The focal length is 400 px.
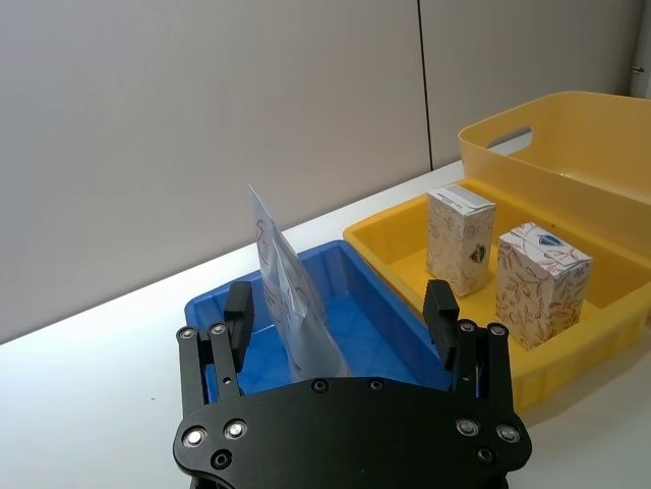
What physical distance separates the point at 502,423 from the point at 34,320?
0.51 metres

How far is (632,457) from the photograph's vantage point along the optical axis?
0.817ft

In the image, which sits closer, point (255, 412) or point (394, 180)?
point (255, 412)

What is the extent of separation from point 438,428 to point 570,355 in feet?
0.60

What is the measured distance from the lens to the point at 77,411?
35.0 centimetres

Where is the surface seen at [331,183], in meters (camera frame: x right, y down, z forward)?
(0.008, -0.084, 0.541)

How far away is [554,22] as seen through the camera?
1.940 ft

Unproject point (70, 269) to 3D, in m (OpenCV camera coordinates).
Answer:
(-0.283, 0.026, 0.441)

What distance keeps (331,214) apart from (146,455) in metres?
0.36

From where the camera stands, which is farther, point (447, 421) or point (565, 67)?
point (565, 67)

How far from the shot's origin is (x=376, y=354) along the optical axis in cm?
34.1

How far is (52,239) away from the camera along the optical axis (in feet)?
1.38

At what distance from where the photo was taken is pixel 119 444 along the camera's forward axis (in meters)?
0.32

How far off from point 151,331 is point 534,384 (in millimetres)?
359

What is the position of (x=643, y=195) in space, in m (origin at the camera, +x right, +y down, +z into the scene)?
(0.387, -0.062, 0.481)

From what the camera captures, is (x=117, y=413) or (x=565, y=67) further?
(x=565, y=67)

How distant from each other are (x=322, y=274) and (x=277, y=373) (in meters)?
0.10

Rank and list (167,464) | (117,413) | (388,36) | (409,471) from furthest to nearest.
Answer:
(388,36), (117,413), (167,464), (409,471)

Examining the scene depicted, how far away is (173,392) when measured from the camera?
35.3cm

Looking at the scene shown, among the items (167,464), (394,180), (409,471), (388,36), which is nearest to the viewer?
(409,471)

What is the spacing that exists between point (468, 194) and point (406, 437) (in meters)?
0.29

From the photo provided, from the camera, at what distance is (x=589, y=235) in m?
0.34

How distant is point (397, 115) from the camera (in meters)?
0.54
